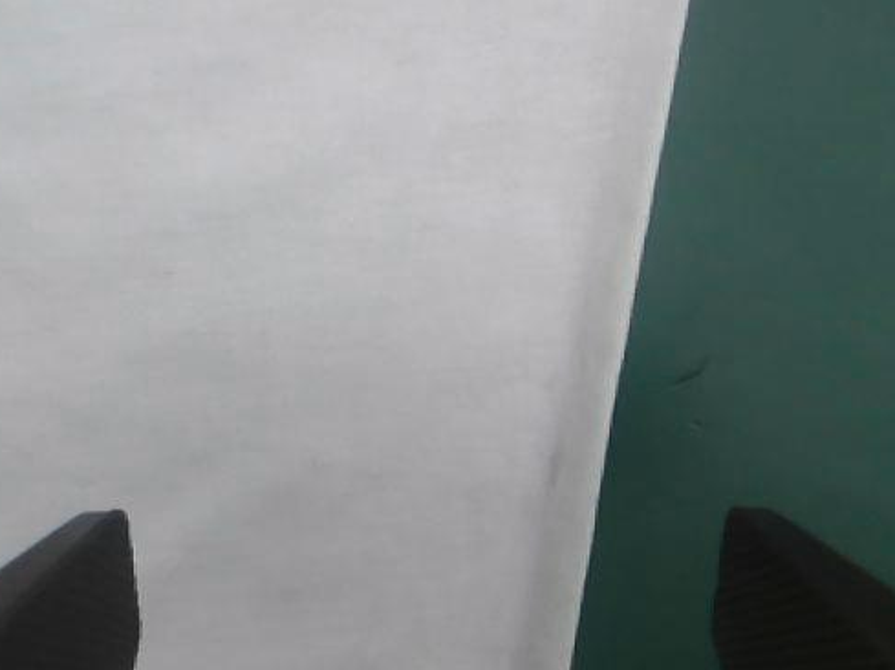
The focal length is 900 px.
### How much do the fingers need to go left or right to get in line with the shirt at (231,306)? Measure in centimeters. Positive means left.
+3.9

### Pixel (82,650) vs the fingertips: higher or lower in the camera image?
lower

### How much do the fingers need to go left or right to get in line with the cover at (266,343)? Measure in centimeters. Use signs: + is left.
+3.2

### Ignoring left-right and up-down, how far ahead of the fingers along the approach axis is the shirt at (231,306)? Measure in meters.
0.077

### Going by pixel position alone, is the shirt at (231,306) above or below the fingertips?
above

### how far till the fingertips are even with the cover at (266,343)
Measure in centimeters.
7.6

